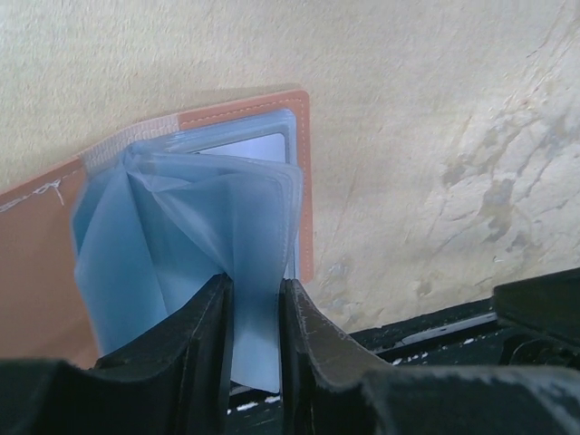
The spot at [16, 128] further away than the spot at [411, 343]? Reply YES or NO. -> NO
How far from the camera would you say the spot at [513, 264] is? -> 0.296 metres
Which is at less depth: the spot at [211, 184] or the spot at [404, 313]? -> the spot at [211, 184]
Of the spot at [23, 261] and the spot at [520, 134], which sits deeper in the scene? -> the spot at [520, 134]
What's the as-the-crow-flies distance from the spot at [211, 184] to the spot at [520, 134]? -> 0.195 metres
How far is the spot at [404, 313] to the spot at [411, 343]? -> 0.037 metres
